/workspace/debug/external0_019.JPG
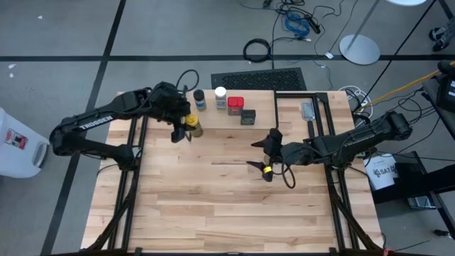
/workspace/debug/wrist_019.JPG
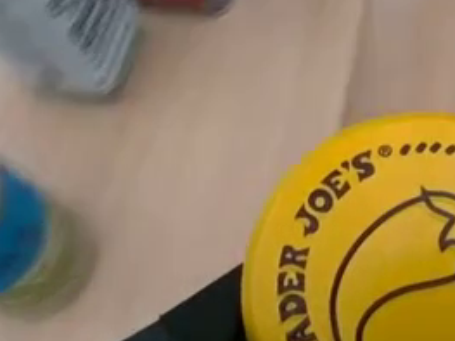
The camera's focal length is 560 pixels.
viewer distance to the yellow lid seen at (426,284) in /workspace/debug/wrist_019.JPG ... 6.6 centimetres
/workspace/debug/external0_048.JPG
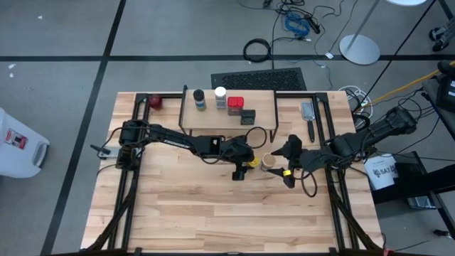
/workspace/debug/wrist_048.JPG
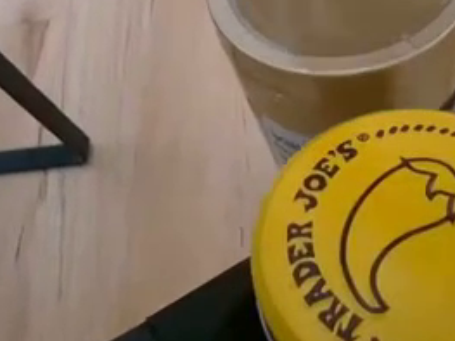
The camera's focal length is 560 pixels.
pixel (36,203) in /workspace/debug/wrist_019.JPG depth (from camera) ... 19.5 centimetres
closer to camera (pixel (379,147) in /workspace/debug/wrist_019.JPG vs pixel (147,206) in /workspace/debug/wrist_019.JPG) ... Pixel (379,147) in /workspace/debug/wrist_019.JPG
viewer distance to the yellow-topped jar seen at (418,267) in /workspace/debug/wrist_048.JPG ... 7.1 centimetres
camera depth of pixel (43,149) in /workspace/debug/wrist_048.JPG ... 27.0 centimetres
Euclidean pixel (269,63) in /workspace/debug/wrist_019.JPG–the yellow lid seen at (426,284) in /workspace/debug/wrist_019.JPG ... 19.3 centimetres
